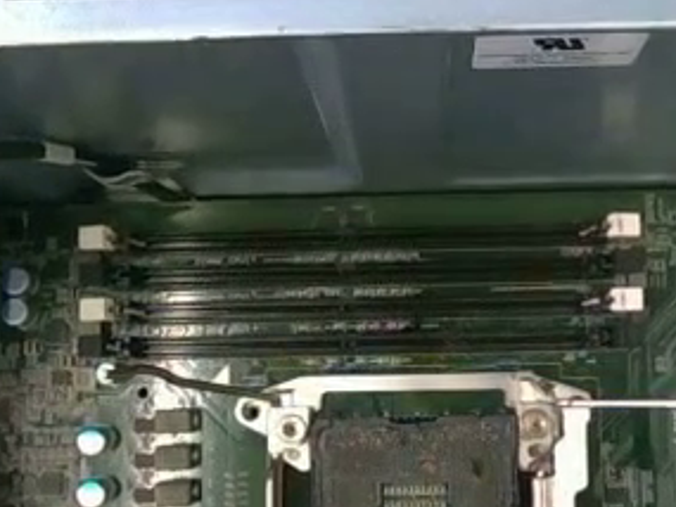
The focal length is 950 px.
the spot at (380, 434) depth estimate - 267 millimeters
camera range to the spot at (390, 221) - 278 millimeters
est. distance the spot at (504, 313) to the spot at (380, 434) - 50 millimeters
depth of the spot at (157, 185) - 276 millimeters
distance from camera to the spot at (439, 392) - 269 millimeters
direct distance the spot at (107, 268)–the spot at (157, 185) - 28 millimeters
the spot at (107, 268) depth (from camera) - 268 millimeters
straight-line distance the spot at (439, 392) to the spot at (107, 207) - 112 millimeters
